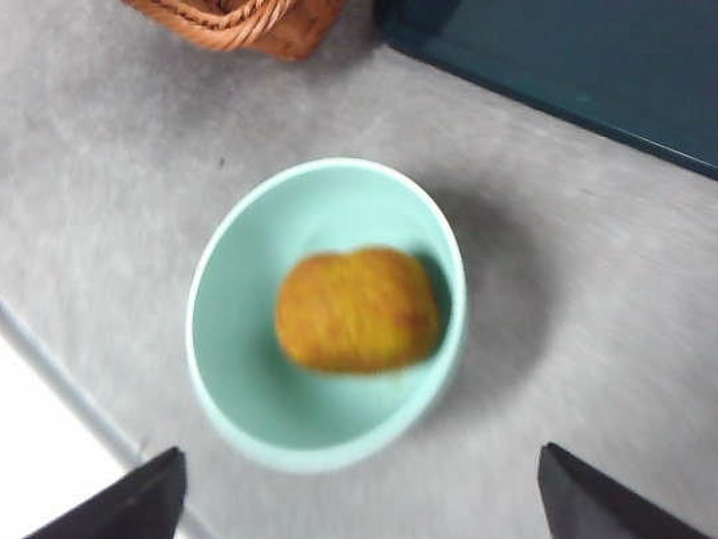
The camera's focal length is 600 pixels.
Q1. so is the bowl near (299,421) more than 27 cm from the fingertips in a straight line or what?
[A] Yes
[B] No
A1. [B] No

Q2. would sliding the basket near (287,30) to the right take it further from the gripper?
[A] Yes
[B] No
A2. [B] No

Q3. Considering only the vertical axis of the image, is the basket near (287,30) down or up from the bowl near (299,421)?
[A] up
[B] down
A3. [A] up

